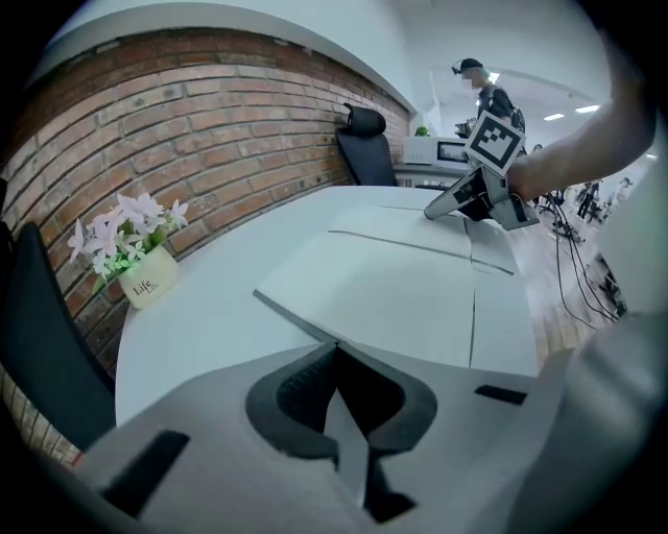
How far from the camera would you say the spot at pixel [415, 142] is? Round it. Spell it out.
forty-four inches
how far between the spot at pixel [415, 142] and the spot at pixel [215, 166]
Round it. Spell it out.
sixty-two inches
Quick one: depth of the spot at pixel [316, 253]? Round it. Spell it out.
eight inches
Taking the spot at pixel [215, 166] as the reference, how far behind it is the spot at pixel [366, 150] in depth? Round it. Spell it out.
fifteen inches
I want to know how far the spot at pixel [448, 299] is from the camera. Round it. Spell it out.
five inches
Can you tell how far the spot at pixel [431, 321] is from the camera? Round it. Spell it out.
four inches
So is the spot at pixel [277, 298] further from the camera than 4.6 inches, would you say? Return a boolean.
true
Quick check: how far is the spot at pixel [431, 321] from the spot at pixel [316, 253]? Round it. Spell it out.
six inches
